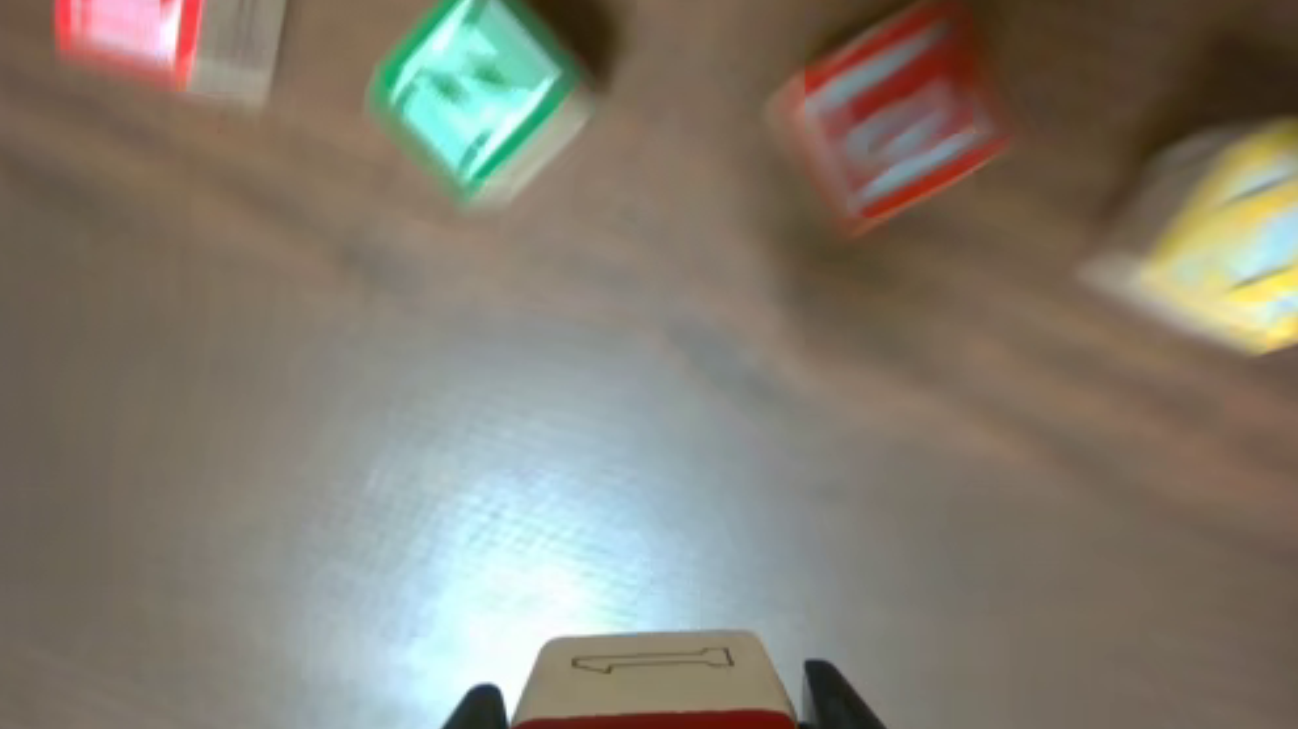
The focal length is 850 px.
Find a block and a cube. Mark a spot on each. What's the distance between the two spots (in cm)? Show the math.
Block: at (1270, 216), depth ≈ 14.8 cm
Cube: at (475, 93), depth ≈ 16.1 cm
Difference across the image ≈ 14.4 cm
Depth difference = 16.1 − 14.8 = 1.3 cm
Total distance = √(difference across the image² + depth difference²) = √(14.4² + 1.3²) = 14.5 cm
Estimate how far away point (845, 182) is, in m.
0.156
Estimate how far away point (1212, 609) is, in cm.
19.7
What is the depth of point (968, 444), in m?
0.195
